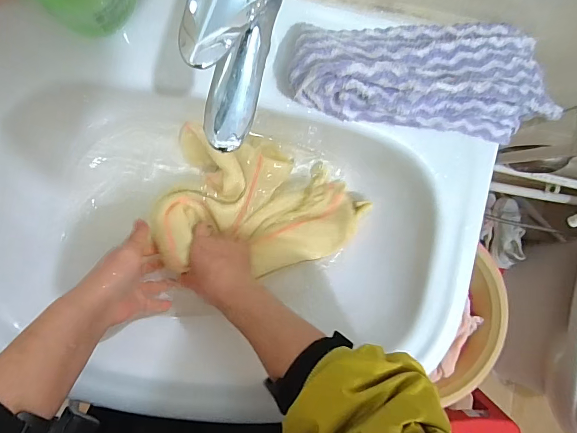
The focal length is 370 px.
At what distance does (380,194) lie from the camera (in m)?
0.49

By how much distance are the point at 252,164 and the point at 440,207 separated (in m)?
0.23

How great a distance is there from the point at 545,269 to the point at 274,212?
1.38 meters

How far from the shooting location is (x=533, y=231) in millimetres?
1544

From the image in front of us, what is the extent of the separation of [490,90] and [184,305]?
1.340 feet

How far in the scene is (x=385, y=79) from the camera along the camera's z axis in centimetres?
34.5

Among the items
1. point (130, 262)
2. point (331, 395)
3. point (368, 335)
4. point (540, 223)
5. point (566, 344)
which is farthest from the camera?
point (540, 223)

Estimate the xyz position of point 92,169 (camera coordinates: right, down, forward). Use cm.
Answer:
(-23.8, -5.7, 42.9)

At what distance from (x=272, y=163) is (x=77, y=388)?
0.34 meters

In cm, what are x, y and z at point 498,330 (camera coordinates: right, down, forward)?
(43.1, 23.7, 81.7)

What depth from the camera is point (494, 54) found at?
384 millimetres

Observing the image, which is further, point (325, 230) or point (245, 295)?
point (325, 230)

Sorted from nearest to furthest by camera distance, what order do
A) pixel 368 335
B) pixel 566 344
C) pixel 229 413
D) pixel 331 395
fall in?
1. pixel 331 395
2. pixel 229 413
3. pixel 368 335
4. pixel 566 344

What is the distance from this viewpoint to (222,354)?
45.0 centimetres

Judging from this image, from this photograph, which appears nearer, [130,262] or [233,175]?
[130,262]

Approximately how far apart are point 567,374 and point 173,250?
3.761ft

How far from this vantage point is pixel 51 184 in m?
0.39

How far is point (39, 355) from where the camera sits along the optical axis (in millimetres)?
278

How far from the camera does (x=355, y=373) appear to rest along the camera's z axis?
28.1cm

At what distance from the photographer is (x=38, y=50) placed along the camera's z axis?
34.2cm

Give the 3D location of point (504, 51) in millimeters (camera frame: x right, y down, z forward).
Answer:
(211, -163, 389)

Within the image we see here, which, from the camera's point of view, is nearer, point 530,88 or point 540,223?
point 530,88

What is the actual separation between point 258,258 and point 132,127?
0.23 metres
